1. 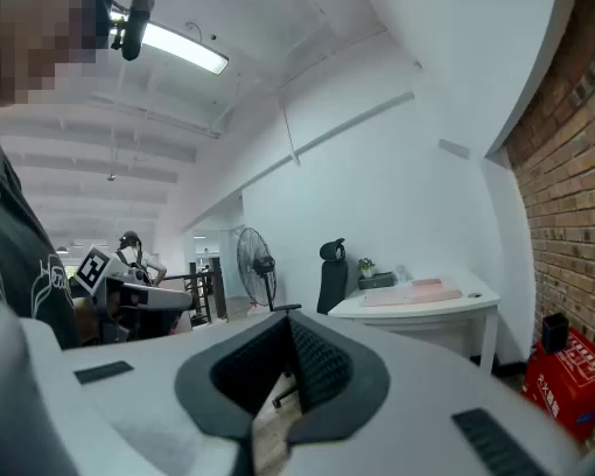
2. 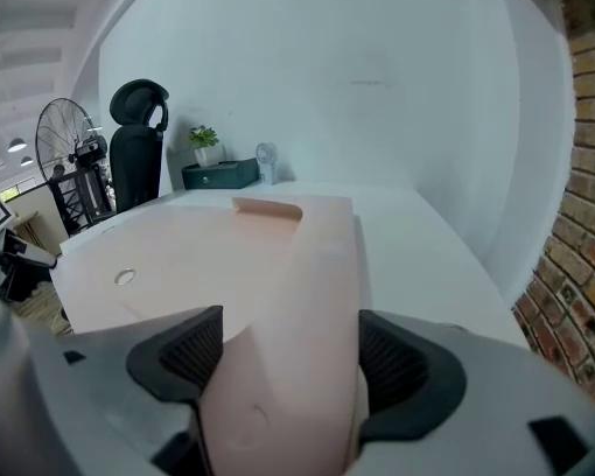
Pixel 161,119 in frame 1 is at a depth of 1.9 m.
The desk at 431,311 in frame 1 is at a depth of 0.6 m.
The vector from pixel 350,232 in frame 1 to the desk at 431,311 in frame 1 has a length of 0.9 m.
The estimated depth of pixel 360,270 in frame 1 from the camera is 1.3 m.
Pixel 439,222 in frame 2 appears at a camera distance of 0.3 m.
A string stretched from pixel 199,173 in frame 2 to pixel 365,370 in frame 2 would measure 0.6 m.
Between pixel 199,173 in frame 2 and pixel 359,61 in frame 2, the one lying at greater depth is pixel 199,173 in frame 2.
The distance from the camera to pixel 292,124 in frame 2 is 0.5 m.
